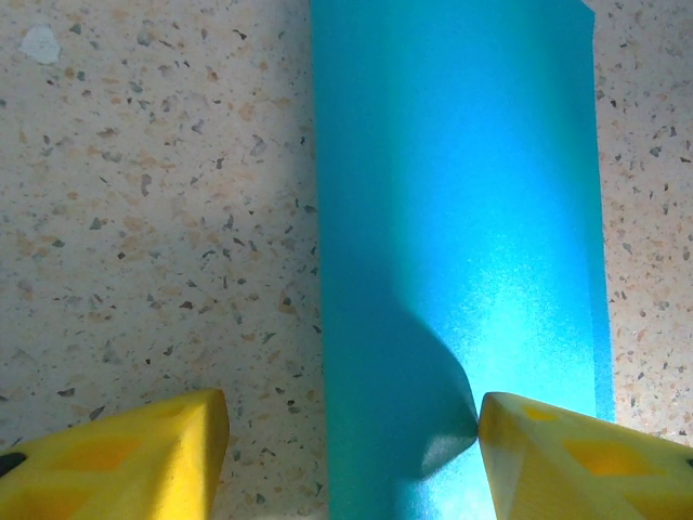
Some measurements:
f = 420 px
Operator: What's the camera's distance to the spot at pixel <128, 278>? (Unit: centimeters) Format: JSON
Robot: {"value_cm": 9.5}
Operator: I'd like to know the distance between the spot at pixel <298, 405> and the spot at pixel <600, 236>. (Unit: centimeters) Format: JSON
Robot: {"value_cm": 9.9}
Operator: Depth comparison between the spot at pixel <20, 416> and the spot at pixel <600, 236>: which is farther? Format: JSON
Robot: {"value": "spot at pixel <600, 236>"}
Operator: What depth does the camera see the spot at pixel <298, 405> at? (Unit: centimeters) Format: JSON
Robot: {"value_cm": 10.4}
Operator: Determine the distance from the spot at pixel <526, 247> to the spot at pixel <67, 345>. (Unit: centimeters) Format: JSON
Robot: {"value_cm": 11.0}
Operator: How far from the spot at pixel <561, 333> is the spot at pixel <20, 416>? (Unit: centimeters) Format: JSON
Robot: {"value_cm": 12.9}
